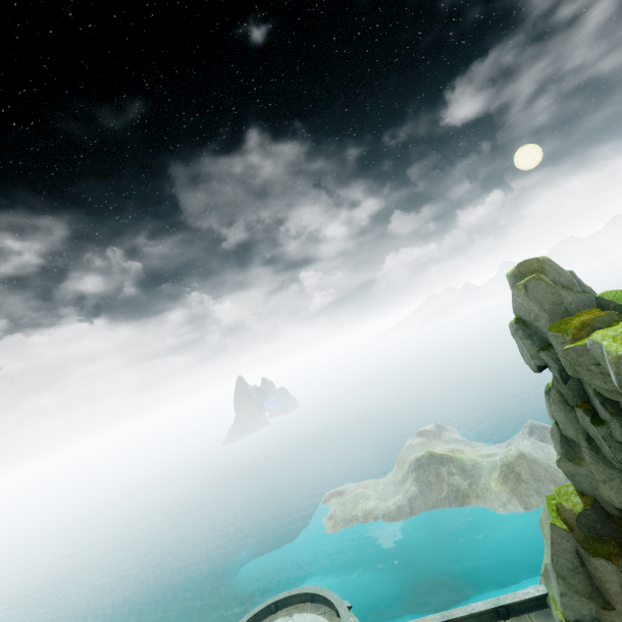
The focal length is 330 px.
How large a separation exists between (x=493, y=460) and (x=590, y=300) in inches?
1888

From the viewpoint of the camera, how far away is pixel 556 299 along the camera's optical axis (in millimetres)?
16990

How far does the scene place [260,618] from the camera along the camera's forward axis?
30.2m

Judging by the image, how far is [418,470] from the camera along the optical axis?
5893 centimetres

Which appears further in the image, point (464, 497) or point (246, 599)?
point (246, 599)

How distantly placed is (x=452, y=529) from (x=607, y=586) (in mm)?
38128

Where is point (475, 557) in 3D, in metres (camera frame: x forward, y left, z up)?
(44.69, -22.17, -33.10)

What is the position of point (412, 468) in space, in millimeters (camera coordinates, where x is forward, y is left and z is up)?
(61568, -18939, -29352)

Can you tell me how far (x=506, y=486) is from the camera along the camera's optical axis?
4944cm

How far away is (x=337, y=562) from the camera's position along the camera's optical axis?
54.0m

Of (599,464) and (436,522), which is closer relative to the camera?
(599,464)

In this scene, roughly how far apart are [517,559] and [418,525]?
48.1 feet

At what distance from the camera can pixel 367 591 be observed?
4638cm

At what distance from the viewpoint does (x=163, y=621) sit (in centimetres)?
6222

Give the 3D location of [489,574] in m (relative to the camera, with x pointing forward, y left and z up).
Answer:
(42.20, -22.72, -33.42)

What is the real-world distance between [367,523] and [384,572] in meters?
9.40

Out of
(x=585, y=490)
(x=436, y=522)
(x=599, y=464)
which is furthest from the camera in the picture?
(x=436, y=522)

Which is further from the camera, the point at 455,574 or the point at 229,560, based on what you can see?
the point at 229,560

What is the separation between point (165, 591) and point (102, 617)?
49.1 ft

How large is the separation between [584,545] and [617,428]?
8754 mm

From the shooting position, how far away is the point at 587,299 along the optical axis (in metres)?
17.2

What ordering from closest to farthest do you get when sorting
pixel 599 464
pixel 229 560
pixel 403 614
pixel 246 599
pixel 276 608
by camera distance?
pixel 599 464, pixel 276 608, pixel 403 614, pixel 246 599, pixel 229 560

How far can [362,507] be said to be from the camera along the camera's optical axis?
202 feet
